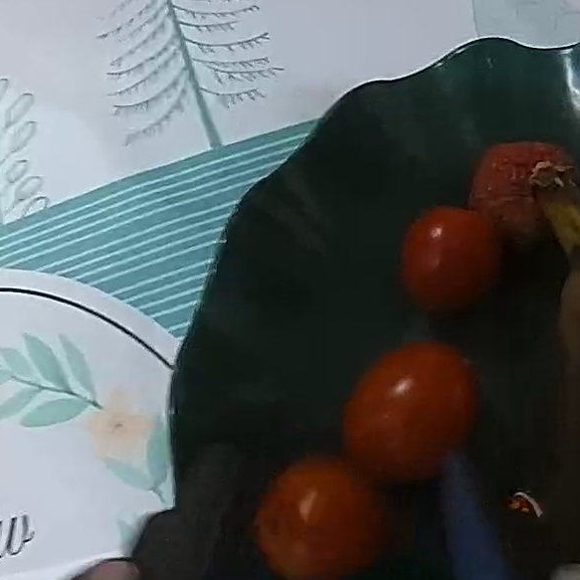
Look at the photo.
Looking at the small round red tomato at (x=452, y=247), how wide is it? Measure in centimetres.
~2.5 centimetres.

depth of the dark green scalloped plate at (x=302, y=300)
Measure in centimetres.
~15.4 centimetres.

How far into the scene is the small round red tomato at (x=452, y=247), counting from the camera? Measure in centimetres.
~14.9 centimetres.

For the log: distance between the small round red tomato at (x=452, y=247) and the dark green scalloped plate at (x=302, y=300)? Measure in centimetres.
~4.0 centimetres.

